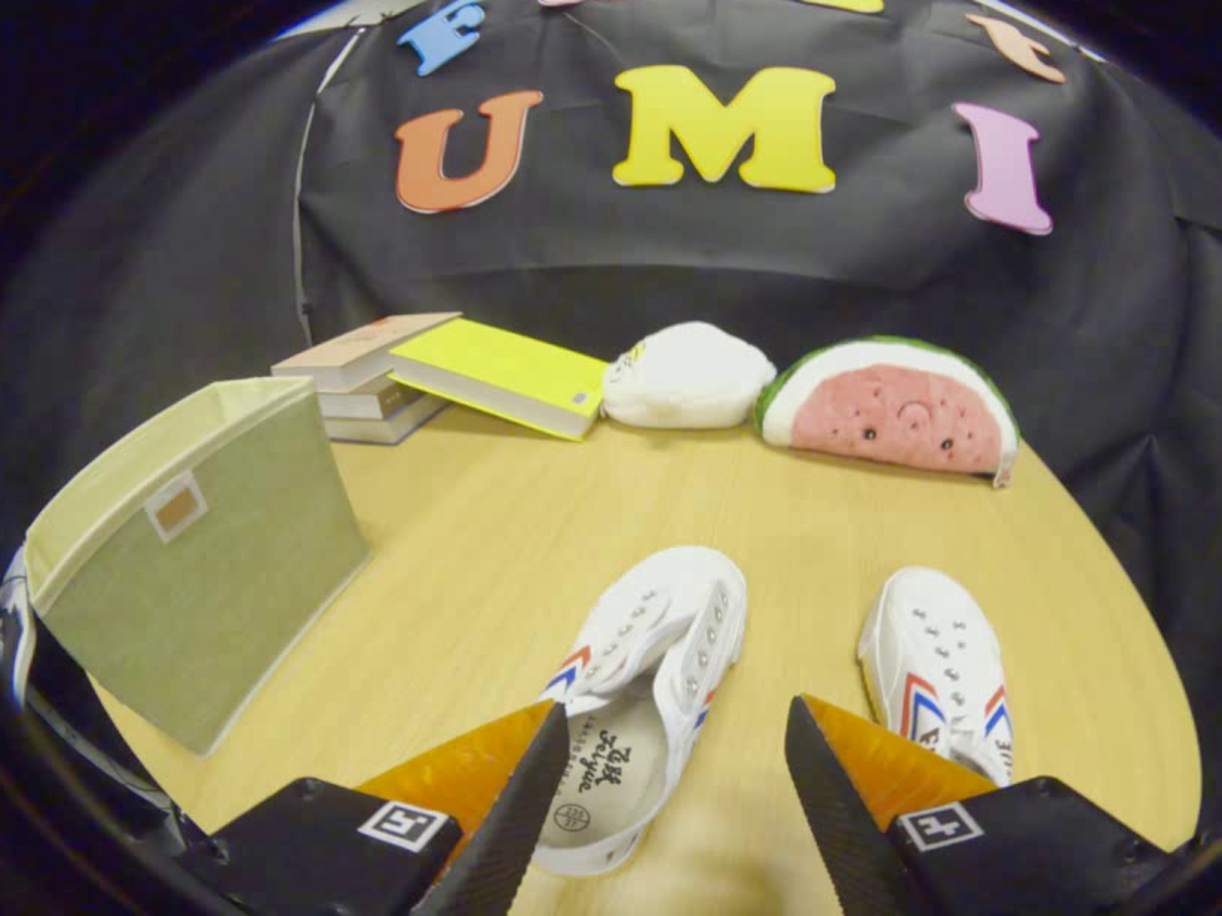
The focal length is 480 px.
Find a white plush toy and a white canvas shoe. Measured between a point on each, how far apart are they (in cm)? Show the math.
White plush toy: at (686, 379), depth ~ 48.6 cm
White canvas shoe: at (930, 646), depth ~ 22.4 cm
Offset in the image plane ~ 27.6 cm
Depth offset = 48.6 - 22.4 = 26.2 cm
Distance = sqrt(offset in the image plane**2 + depth offset**2) = sqrt(27.6**2 + 26.2**2) = 38.1 cm
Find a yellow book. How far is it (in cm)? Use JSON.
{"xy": [468, 361], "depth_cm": 50.9}
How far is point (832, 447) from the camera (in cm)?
48.6
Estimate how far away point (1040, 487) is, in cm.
44.9
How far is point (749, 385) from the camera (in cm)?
50.2
